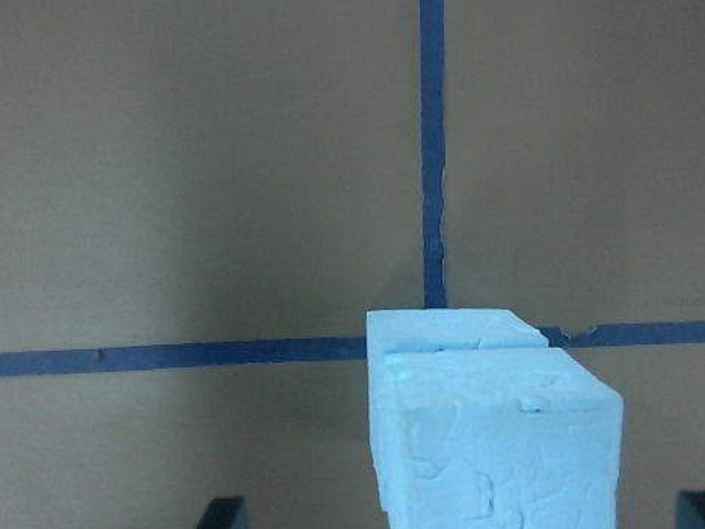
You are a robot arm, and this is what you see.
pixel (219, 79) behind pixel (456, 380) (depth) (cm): 7.6
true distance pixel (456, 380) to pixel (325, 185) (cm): 11.4
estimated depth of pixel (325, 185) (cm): 28.8
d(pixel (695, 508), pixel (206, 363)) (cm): 20.9
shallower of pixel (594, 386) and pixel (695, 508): pixel (695, 508)
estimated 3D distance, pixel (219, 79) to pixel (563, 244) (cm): 15.7
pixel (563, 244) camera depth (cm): 29.4
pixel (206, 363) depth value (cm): 29.7
